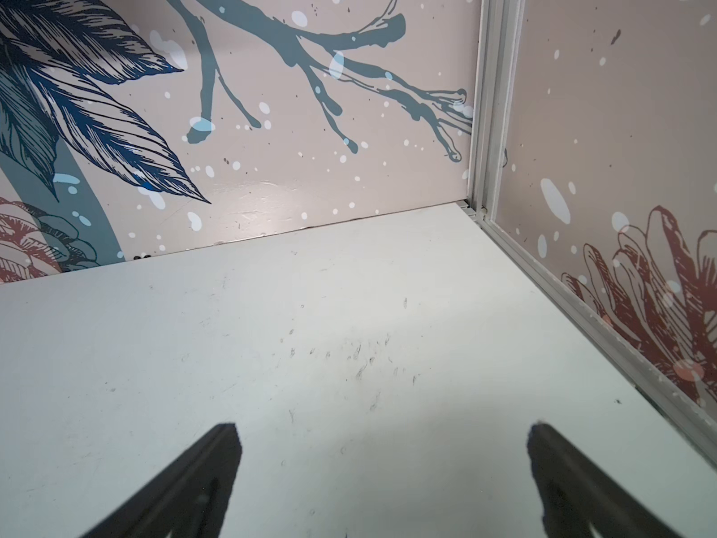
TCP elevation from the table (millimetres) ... 119
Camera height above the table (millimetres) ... 214
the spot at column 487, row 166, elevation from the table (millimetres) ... 42
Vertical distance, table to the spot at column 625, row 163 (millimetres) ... 109
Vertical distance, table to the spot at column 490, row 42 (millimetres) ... 206
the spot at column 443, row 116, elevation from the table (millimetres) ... 115
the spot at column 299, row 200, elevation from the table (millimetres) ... 24
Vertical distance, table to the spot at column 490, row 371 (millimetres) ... 0
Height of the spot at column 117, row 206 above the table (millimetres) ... 58
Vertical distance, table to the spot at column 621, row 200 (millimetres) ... 76
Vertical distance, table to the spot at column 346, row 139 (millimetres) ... 101
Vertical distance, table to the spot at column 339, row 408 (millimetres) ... 0
